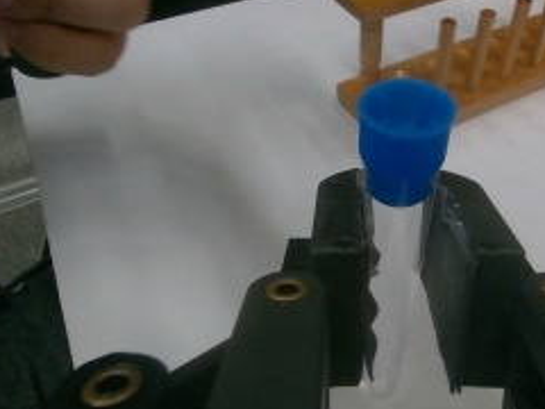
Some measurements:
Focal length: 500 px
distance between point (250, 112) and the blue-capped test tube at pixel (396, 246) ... 287 mm
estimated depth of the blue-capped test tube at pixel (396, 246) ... 80 mm
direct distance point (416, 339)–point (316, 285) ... 172 mm
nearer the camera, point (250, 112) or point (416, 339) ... point (416, 339)
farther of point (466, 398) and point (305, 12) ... point (305, 12)
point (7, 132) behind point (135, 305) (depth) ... 1226 mm
